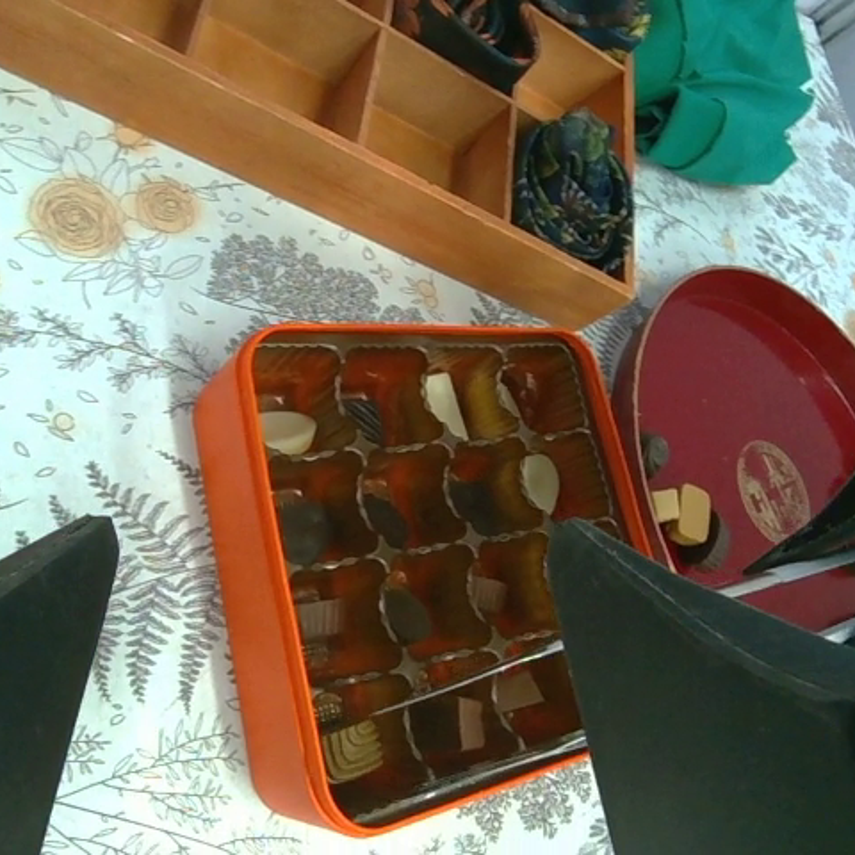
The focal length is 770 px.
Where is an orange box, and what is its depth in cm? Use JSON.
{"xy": [310, 369], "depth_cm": 31.7}
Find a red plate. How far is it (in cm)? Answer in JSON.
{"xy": [747, 382], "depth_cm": 51.7}
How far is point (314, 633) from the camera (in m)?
0.297
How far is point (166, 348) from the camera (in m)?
0.328
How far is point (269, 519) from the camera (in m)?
0.263
